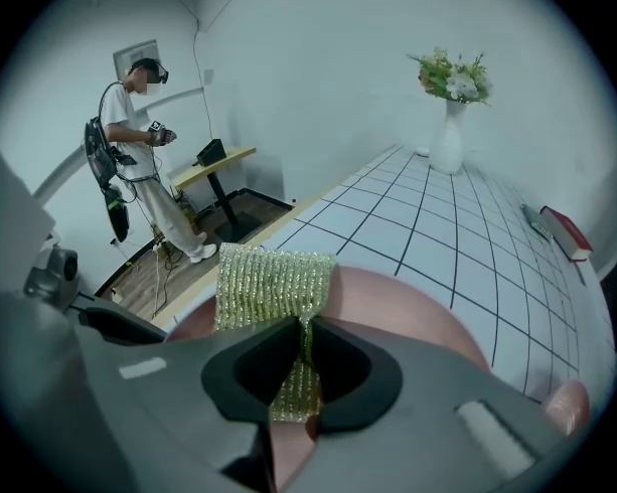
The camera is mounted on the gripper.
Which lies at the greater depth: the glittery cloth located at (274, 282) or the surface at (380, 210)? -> The surface at (380, 210).
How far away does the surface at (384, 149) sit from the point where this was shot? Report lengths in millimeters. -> 639 millimeters.
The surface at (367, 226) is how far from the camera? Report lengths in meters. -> 0.202 meters.
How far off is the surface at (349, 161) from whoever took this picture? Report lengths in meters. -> 0.811 meters.
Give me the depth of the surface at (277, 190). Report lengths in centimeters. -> 146.8 centimeters.
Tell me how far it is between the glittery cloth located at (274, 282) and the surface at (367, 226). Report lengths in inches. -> 5.9 inches.
